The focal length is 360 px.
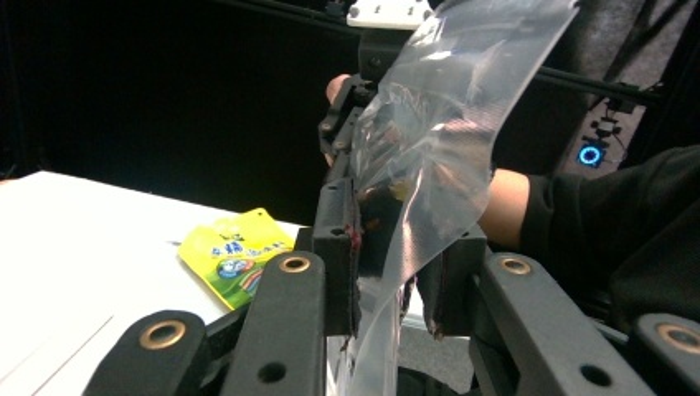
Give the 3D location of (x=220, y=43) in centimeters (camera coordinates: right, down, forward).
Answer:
(-34.3, -41.0, 94.3)

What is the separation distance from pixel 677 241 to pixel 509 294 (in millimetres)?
365

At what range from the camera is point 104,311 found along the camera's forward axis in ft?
1.016

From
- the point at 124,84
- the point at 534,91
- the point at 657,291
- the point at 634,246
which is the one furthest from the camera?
the point at 534,91

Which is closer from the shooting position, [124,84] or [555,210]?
[555,210]

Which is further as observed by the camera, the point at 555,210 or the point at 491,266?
the point at 555,210

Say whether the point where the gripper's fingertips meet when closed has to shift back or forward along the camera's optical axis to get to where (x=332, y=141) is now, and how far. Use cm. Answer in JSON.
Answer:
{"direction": "forward", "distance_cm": 13.3}

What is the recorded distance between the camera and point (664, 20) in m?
1.224

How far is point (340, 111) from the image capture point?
254mm

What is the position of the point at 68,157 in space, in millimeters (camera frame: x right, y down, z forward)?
(-832, -121, 1050)

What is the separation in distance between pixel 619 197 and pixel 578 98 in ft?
3.783

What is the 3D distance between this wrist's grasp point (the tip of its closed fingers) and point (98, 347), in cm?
30.7

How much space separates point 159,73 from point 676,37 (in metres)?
1.672

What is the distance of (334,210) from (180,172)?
1.066 m

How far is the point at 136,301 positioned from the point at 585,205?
1.632 ft

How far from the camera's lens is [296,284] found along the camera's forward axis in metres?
0.069

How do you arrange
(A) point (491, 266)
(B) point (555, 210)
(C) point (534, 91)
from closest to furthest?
(A) point (491, 266) → (B) point (555, 210) → (C) point (534, 91)

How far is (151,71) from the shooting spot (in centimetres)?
95.8

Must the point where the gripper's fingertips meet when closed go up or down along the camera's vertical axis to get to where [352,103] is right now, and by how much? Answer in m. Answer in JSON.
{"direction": "up", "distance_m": 0.077}

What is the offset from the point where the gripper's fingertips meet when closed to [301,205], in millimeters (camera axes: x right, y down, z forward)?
(-155, 13, 956)

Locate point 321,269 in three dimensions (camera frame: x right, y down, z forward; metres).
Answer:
(-0.006, 0.015, 0.074)

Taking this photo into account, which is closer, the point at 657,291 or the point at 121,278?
the point at 657,291

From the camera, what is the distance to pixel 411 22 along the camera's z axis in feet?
0.735

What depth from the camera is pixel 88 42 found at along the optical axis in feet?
3.072

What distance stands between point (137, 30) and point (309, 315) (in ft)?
3.692

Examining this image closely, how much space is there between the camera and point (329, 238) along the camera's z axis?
83 mm

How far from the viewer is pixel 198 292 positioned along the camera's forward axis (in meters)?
0.382
